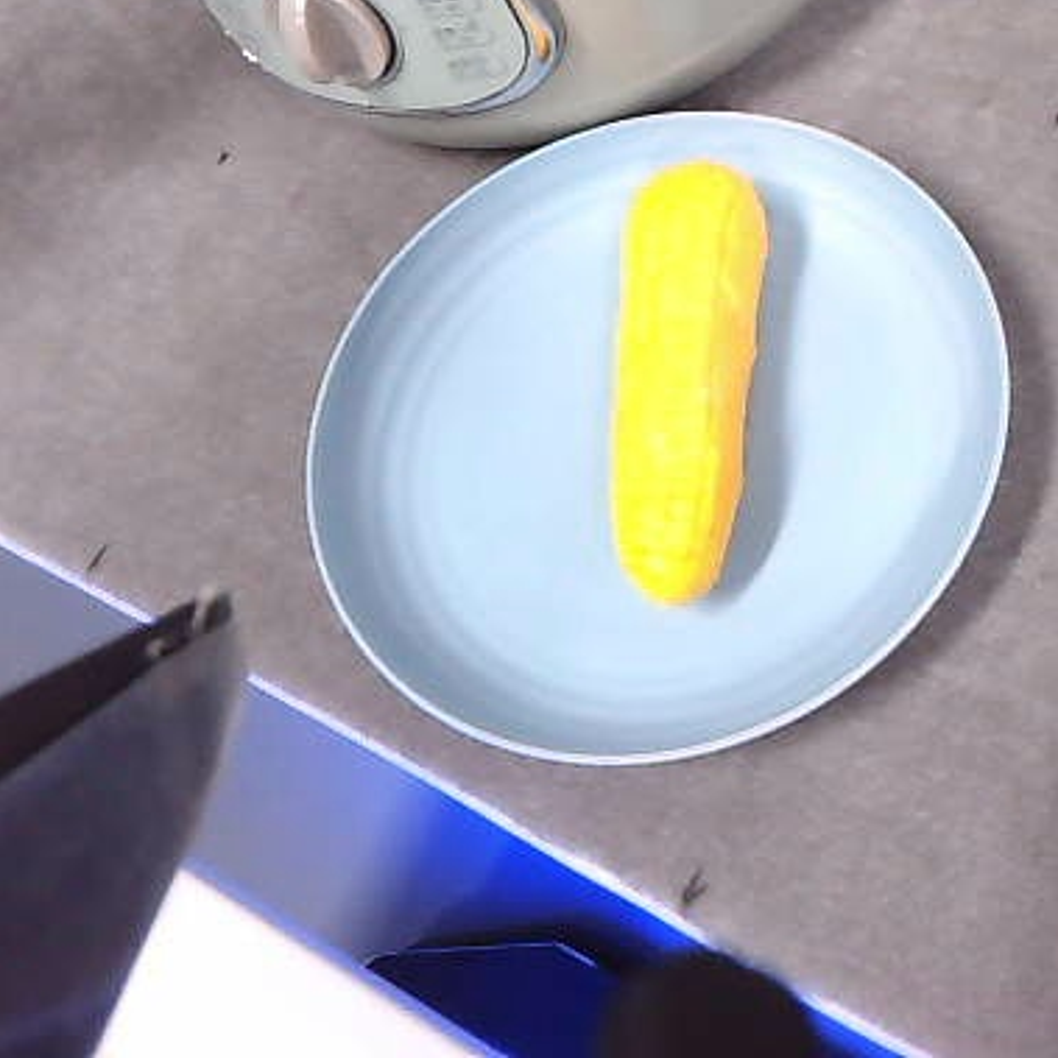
[request] Which item is narrower across in real life, the light-blue plate at [445, 445] or the corn?
[a] the light-blue plate
[b] the corn
[reply] [b] the corn
[request] Please say whether the corn appears left or right of the light-blue plate at [445, 445] in the photo.
[a] right
[b] left
[reply] [a] right
